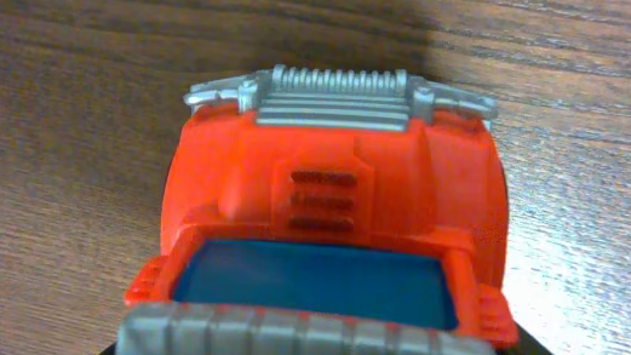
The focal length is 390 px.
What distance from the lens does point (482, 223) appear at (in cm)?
6.7

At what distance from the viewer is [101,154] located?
106 millimetres

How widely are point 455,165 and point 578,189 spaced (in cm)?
4.8

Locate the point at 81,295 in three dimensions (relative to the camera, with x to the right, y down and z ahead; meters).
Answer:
(-0.074, 0.037, 0.123)

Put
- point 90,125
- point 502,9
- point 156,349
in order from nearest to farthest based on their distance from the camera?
point 156,349 → point 502,9 → point 90,125

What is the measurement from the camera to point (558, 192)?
9.5cm

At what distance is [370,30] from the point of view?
0.289ft

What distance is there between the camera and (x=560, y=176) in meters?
0.09

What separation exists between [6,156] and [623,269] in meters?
0.17

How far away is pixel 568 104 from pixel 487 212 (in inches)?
1.63

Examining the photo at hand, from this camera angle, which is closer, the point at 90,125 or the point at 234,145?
the point at 234,145

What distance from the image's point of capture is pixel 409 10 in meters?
0.09

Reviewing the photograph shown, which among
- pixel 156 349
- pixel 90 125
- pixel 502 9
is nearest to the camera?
pixel 156 349

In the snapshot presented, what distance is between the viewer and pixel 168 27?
93 mm

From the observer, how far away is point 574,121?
8.9cm

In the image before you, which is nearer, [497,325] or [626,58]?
[497,325]

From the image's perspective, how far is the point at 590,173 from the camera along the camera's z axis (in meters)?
0.09

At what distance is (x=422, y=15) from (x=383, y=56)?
0.039ft

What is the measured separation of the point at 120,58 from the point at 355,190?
72 mm

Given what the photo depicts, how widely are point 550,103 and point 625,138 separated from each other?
1.9 centimetres

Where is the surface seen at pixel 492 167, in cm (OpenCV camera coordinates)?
(3.1, -0.2, 6.9)

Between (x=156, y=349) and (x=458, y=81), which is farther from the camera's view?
(x=458, y=81)

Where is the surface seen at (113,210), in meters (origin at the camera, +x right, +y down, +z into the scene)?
(-0.058, 0.009, 0.112)
